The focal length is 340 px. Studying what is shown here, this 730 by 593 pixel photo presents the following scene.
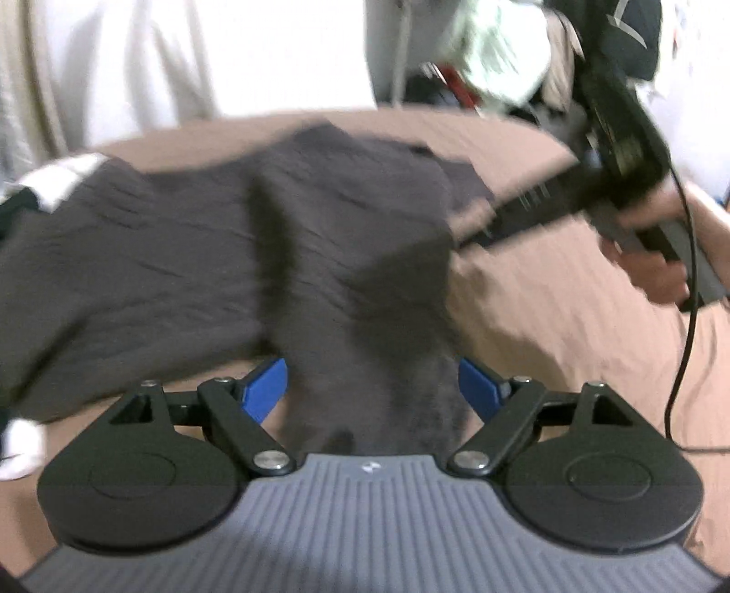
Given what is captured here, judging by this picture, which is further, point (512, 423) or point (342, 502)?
point (512, 423)

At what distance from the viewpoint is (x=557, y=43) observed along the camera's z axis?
0.928 meters

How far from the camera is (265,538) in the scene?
0.044 meters

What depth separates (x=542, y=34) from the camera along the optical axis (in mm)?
906

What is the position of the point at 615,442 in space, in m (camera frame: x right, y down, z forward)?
(0.057, 0.033, 0.057)

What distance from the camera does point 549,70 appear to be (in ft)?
3.371

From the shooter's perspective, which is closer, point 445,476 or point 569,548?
point 569,548

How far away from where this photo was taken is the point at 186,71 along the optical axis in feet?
1.994

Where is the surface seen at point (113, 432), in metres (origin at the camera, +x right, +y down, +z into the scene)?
(-0.061, 0.032, 0.061)

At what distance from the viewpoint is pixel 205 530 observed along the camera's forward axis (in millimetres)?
43

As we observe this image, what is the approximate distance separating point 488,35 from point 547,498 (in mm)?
1445

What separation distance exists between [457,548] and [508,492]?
0.016m

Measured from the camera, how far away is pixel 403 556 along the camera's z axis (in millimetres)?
42

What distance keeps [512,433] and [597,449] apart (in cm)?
2.2

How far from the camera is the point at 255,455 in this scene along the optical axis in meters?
0.065

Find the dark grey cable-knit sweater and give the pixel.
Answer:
[191, 255]
